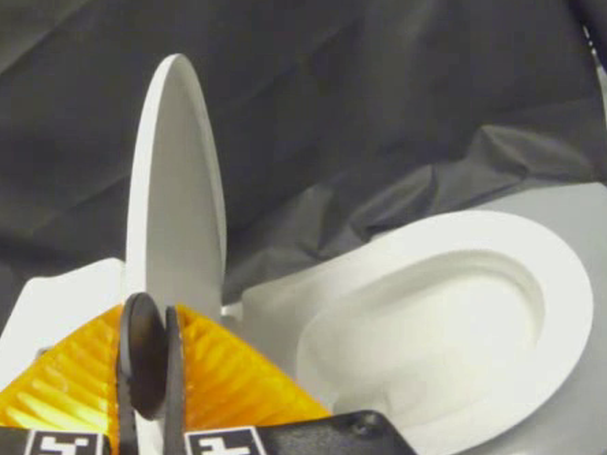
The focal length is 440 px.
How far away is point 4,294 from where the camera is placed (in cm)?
120.8

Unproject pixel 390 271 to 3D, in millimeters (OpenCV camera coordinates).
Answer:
(115, 68, 567)

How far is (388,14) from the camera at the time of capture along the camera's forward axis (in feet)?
2.90

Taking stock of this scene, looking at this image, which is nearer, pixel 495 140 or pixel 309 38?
pixel 309 38

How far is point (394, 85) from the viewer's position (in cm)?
102.2

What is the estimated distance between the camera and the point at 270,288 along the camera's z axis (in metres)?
0.61

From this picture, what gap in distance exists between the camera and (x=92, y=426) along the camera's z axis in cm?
8.6

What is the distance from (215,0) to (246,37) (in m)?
0.12

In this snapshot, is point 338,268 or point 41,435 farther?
point 338,268

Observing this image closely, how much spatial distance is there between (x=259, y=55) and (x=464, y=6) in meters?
0.52

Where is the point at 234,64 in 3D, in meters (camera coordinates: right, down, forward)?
(-0.137, -0.397, 0.877)

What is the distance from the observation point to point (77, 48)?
0.74 metres

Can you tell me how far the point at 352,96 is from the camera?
101.6 cm

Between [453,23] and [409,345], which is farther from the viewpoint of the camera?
[453,23]

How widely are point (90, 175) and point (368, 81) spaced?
2.401 feet

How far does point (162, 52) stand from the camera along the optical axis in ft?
2.64

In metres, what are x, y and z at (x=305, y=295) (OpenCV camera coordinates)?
(0.007, 0.105, 0.593)

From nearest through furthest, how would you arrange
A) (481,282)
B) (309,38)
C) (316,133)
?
(481,282)
(309,38)
(316,133)

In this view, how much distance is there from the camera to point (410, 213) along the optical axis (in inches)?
48.71

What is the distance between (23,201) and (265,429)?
116.8cm

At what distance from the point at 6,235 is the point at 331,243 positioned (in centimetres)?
95.0

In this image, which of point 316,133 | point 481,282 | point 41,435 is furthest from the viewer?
point 316,133

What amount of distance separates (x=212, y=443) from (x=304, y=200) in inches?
44.62
